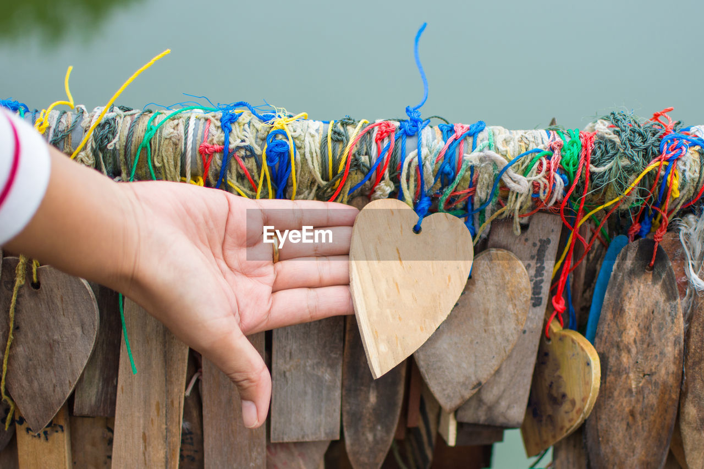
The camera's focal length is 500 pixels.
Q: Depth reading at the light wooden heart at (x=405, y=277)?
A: Around 330 millimeters.
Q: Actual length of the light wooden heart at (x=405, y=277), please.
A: Around 106 millimeters.
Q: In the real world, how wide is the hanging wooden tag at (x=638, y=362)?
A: Around 57 millimeters.
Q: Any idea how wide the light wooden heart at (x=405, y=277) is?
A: Around 74 millimeters.
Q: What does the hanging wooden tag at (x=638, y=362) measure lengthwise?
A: Around 161 millimeters.
